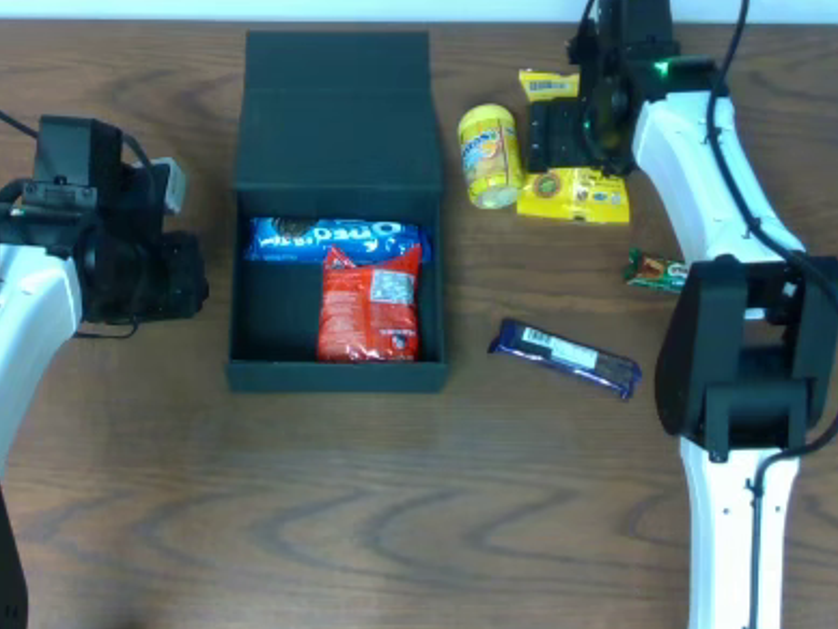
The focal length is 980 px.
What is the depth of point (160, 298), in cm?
77.3
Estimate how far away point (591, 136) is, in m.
0.891
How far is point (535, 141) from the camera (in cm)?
94.2
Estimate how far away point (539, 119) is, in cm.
94.0
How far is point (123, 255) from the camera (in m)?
0.719
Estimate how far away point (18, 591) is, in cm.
49.7
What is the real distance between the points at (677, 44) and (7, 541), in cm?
64.1
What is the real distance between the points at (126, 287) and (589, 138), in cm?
44.6
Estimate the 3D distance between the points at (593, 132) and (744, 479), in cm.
37.1
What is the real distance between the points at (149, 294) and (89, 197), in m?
0.111
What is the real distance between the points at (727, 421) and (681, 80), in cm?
27.0
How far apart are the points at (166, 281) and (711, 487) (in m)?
0.428
